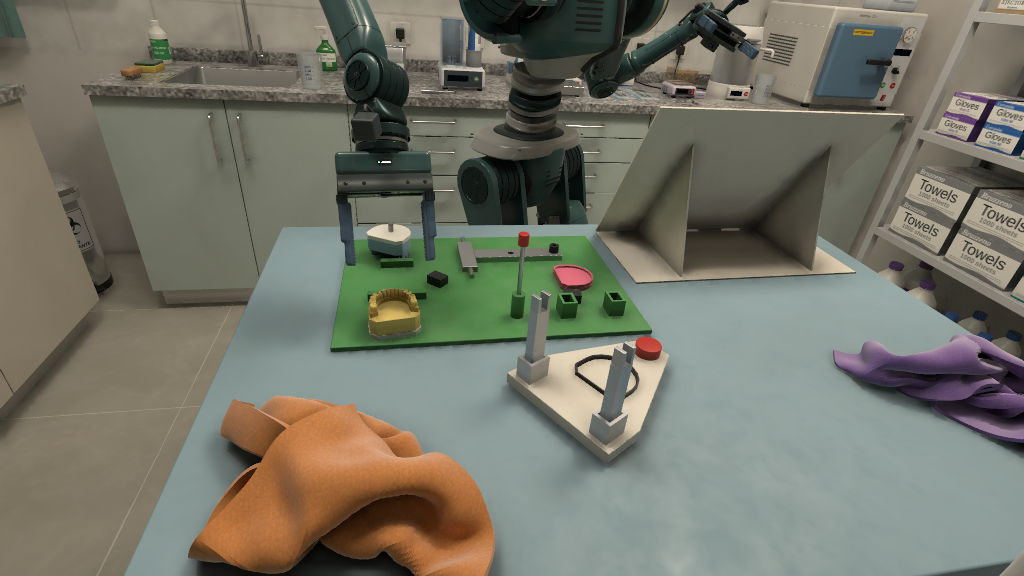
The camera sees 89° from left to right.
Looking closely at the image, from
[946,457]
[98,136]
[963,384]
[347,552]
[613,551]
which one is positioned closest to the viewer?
[347,552]

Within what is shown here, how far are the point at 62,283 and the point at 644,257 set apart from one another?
1.958 m

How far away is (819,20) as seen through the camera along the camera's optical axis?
2.112 m

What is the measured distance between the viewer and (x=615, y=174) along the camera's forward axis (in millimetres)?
2154

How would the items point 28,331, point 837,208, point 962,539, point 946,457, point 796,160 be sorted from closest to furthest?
point 962,539 → point 946,457 → point 796,160 → point 28,331 → point 837,208

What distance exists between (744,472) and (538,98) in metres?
0.874

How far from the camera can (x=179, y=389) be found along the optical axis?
1.750m

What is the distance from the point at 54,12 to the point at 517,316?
241.5cm

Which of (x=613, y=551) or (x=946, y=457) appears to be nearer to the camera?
(x=613, y=551)

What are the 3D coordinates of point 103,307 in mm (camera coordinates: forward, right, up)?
(2114, -1658, -79)

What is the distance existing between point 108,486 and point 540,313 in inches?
59.73

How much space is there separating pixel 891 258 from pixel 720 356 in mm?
2307

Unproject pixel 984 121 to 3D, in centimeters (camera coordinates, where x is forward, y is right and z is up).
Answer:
(172.6, 156.6, 55.2)

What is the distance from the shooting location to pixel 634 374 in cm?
60.5

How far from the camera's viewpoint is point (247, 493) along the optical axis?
41.1 cm

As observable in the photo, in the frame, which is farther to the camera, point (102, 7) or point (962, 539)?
point (102, 7)

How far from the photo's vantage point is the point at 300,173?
1923mm

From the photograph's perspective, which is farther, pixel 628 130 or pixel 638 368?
pixel 628 130

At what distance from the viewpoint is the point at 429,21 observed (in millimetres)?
2218

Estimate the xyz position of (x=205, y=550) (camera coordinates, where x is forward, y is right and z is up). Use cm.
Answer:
(37.9, -22.3, -19.1)

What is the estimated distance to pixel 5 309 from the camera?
1517mm

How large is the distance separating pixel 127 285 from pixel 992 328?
11.616ft

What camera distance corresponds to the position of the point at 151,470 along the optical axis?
4.825 feet
